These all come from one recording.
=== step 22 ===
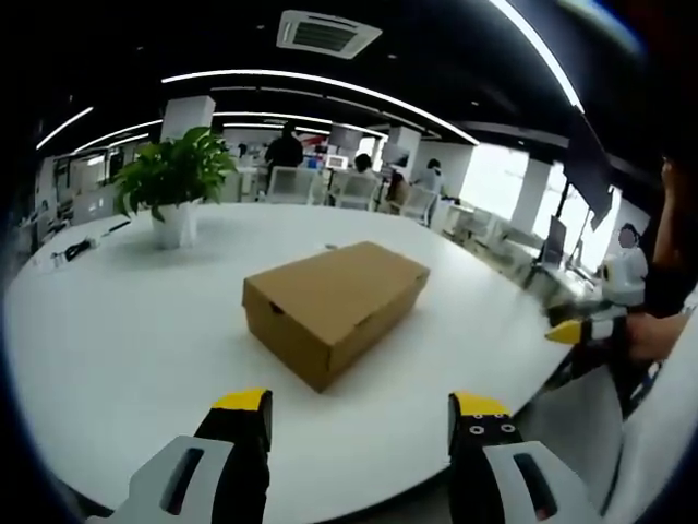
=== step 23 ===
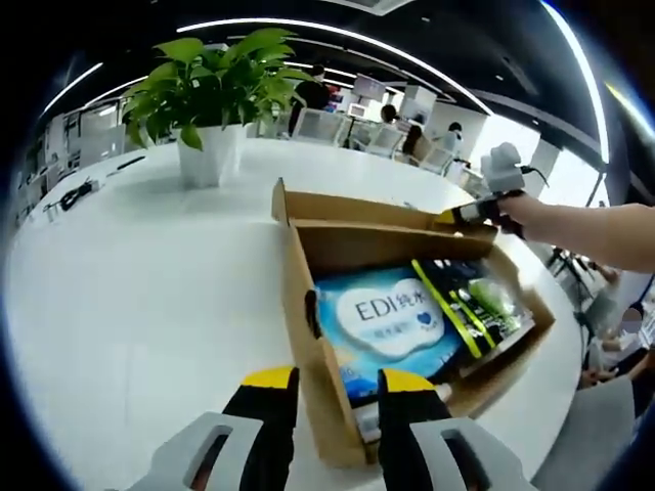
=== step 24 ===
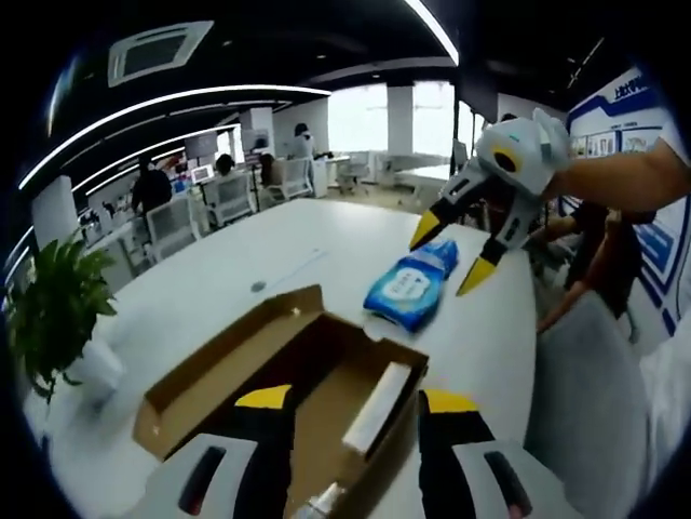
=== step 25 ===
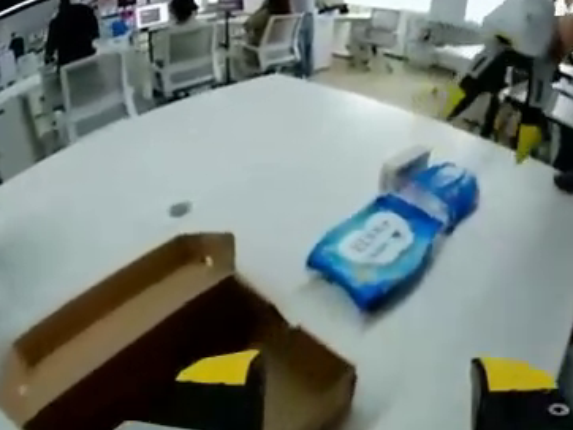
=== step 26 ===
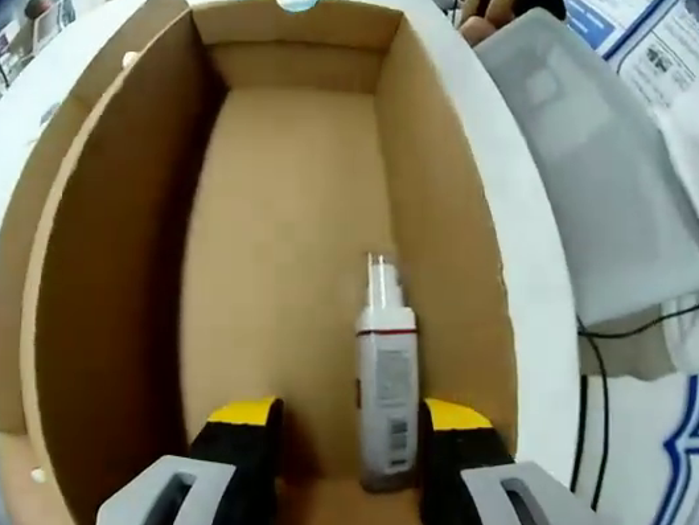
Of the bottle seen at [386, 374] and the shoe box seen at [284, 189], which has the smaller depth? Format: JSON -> {"value": "bottle"}
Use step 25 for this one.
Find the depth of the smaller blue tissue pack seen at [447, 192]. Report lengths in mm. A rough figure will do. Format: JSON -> {"value_mm": 484}
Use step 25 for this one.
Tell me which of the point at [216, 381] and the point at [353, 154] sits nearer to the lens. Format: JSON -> {"value": "point at [216, 381]"}
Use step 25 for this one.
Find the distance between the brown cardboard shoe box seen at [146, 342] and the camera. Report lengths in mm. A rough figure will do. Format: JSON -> {"value_mm": 280}
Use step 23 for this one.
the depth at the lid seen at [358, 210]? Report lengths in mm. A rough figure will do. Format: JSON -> {"value_mm": 336}
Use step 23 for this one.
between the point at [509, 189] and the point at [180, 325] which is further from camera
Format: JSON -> {"value": "point at [509, 189]"}
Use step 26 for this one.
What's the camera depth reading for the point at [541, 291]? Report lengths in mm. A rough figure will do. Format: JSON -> {"value_mm": 192}
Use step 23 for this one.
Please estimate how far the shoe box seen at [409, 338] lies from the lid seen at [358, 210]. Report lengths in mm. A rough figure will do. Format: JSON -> {"value_mm": 228}
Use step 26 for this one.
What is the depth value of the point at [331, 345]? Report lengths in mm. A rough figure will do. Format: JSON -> {"value_mm": 148}
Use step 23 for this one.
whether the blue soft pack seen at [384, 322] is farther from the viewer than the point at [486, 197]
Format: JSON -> {"value": false}
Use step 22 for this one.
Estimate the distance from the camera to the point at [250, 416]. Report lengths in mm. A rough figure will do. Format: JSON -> {"value_mm": 76}
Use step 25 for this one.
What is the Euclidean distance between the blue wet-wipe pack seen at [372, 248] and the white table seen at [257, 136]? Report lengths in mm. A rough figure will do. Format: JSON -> {"value_mm": 475}
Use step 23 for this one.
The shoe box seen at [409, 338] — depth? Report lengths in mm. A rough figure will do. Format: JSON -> {"value_mm": 163}
